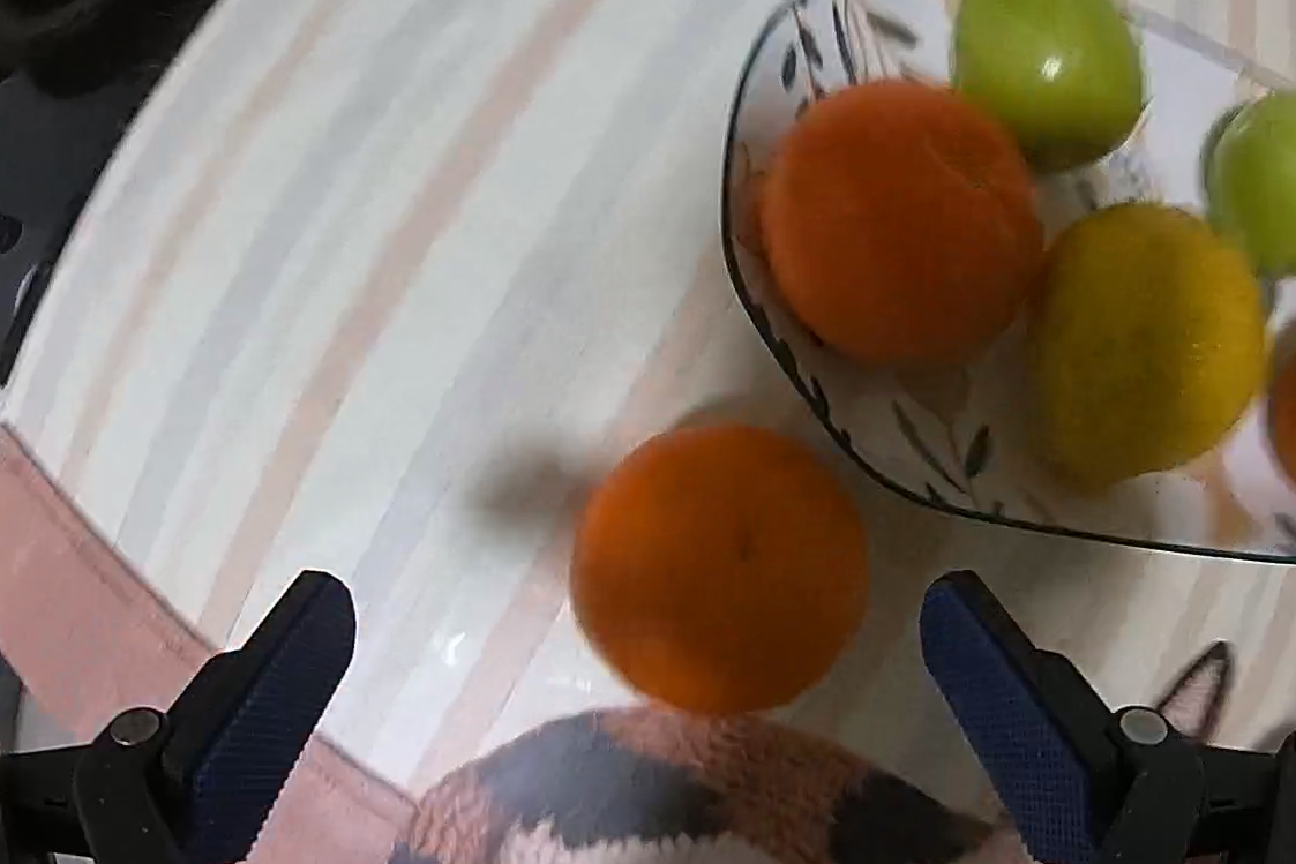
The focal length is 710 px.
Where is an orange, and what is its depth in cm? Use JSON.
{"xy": [721, 553], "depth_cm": 12.4}
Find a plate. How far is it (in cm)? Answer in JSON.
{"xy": [946, 438], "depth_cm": 15.5}
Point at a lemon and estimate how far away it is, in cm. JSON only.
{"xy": [1151, 344], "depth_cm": 11.0}
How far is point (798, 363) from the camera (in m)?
0.147
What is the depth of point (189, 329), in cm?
19.2
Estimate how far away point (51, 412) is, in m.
0.194
